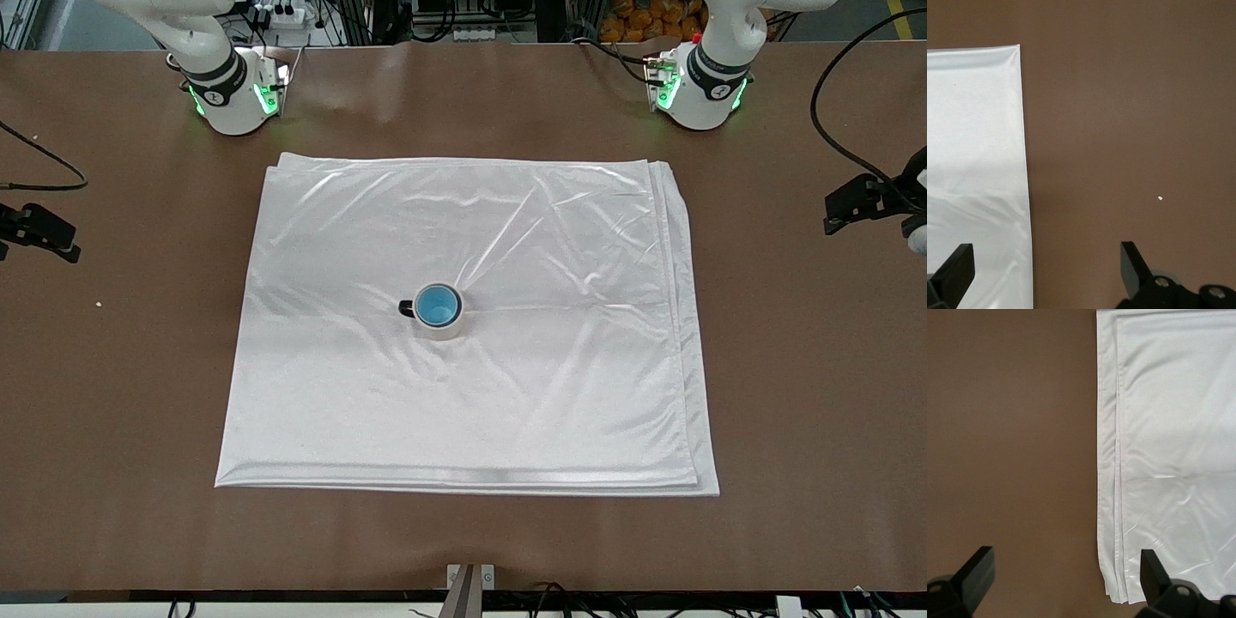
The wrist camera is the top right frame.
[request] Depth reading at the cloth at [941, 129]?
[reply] 54.2 cm from the camera.
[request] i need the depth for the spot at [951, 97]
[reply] It's 53.7 cm away.
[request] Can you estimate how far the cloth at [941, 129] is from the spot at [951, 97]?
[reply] My estimate is 7.6 cm.
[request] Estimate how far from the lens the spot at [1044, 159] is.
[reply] Approximately 56.4 cm.
